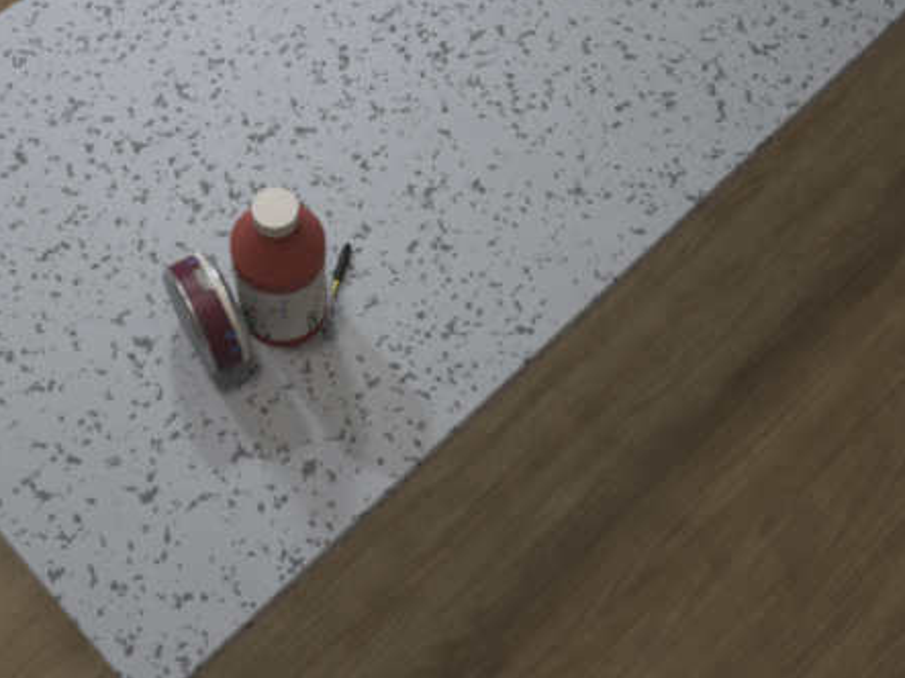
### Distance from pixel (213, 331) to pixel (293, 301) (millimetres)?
59

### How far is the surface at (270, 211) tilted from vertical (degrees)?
90

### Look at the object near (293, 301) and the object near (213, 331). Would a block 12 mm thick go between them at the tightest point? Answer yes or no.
no

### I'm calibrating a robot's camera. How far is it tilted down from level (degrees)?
66

